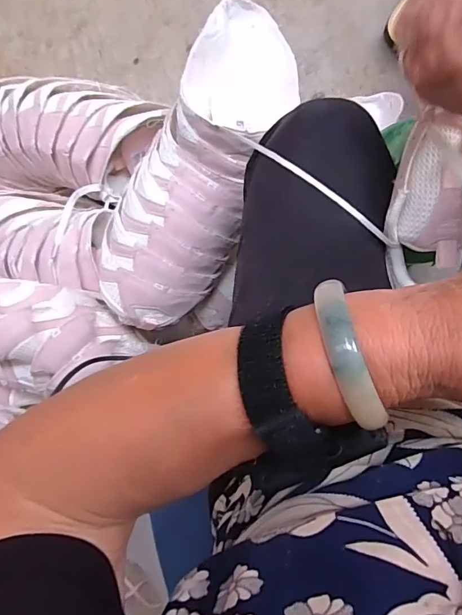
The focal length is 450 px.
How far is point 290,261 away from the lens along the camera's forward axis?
0.351 m

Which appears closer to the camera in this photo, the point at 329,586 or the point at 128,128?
the point at 329,586

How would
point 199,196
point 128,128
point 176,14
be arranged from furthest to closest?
point 176,14 > point 128,128 > point 199,196

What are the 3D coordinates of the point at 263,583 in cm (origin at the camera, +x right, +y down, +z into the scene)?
(1.4, 11.1, 18.4)

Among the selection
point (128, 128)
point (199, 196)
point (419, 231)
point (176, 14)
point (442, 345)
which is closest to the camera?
point (442, 345)

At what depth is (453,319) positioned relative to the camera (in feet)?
0.535

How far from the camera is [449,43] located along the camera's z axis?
240mm

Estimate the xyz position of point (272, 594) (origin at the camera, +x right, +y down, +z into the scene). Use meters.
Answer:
(0.017, 0.112, 0.179)

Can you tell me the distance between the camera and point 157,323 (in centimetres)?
54.8

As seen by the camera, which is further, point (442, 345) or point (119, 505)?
point (119, 505)

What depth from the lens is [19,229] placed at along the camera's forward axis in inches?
26.30

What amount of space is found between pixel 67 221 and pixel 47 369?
223 millimetres

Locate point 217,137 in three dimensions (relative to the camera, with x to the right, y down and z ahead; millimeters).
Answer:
(-13, -180, 467)

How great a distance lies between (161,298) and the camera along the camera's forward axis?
1.718 feet

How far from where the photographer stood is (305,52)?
0.688m

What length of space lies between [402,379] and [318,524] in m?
0.075

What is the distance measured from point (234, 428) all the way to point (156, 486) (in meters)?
0.043

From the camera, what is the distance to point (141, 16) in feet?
2.436

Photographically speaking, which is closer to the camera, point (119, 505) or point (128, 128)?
point (119, 505)

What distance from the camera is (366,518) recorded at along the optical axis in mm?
190

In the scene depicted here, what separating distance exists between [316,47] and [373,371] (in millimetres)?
681

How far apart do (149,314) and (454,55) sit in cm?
40.0

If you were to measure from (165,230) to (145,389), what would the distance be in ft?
1.083
